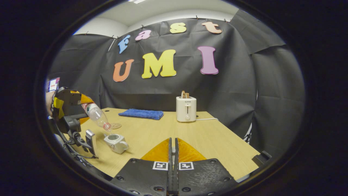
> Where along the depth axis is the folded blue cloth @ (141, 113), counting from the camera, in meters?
0.634 meters
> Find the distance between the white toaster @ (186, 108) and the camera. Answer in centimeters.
51.5 centimeters
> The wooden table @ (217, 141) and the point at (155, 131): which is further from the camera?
the point at (155, 131)
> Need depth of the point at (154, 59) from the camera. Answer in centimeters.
76.7 centimeters
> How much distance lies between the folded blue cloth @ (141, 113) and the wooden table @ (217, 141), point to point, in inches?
22.2 inches
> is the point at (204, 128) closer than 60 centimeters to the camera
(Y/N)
Y
